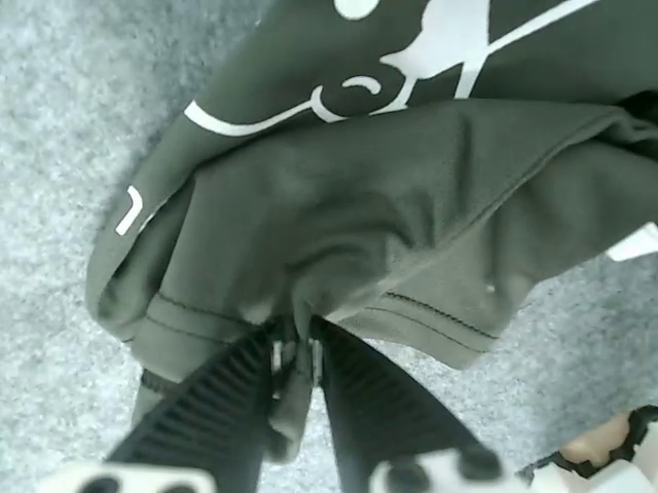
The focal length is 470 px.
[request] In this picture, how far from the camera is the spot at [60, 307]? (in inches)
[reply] 6.0 inches
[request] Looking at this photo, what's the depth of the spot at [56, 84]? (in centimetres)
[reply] 11.6 centimetres
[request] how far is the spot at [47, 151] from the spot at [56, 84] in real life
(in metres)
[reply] 0.018 metres
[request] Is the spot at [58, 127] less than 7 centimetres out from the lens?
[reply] no
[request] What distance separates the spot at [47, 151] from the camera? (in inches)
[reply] 4.9 inches
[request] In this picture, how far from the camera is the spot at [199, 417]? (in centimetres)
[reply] 9.1 centimetres
